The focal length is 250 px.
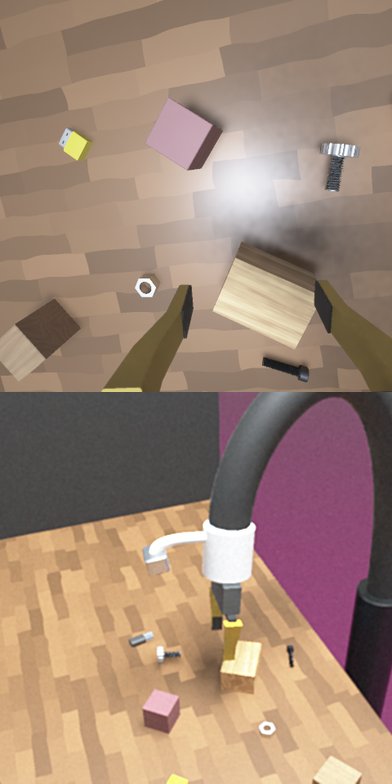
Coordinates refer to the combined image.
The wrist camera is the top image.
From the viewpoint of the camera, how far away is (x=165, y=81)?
226mm

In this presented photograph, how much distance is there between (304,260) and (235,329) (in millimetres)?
99

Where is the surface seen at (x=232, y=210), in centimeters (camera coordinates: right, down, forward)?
(3.6, 1.3, 22.4)

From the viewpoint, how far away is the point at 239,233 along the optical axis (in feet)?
0.739

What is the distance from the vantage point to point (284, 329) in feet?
0.608

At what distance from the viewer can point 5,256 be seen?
1.024ft

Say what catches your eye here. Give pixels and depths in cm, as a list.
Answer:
- bolt (337,162): 17.4 cm
- block (268,295): 18.6 cm
- nut (145,288): 26.0 cm

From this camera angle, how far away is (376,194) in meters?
0.183

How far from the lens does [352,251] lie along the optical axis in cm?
19.6

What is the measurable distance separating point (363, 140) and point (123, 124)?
0.702ft

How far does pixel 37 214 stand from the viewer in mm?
291

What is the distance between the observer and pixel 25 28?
0.261 m

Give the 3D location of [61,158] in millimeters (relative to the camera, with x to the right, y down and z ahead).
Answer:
(-128, -37, 271)
